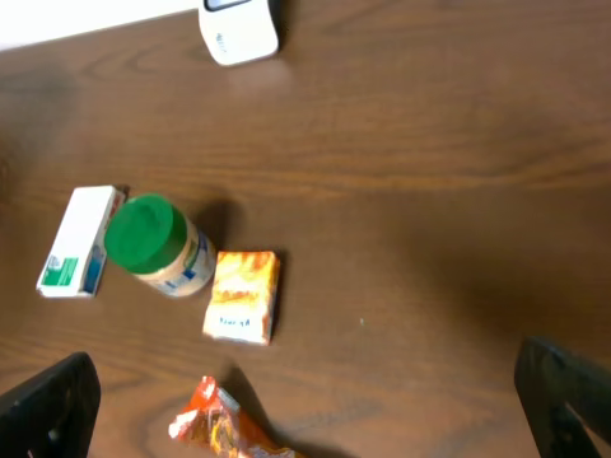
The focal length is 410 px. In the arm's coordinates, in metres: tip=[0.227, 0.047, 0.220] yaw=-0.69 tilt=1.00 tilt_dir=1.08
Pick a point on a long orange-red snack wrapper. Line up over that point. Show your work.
Long orange-red snack wrapper: pixel (211, 425)
Spot straight below the gripper: (393, 442)
Gap right in the picture ≈ -0.125 m
Gap up in the picture ≈ 0.010 m
Picture right, in the arm's axes = (cos(yaw), sin(yaw)) = (cos(-0.69), sin(-0.69)) = (0.771, -0.637)
Picture up, in the arm's axes = (-sin(yaw), cos(yaw)) = (0.637, 0.771)
Move = gap right · picture right + gap up · picture up = -0.125 · (0.771, -0.637) + 0.010 · (0.637, 0.771) = (-0.090, 0.087) m
Target = tip + move = (0.227, 0.047) + (-0.090, 0.087) = (0.137, 0.134) m
Distance to move = √((-0.090)² + 0.087²) = 0.125 m
Lined up to begin with (within 0.02 m)? 0.125 ≥ 0.02, so no
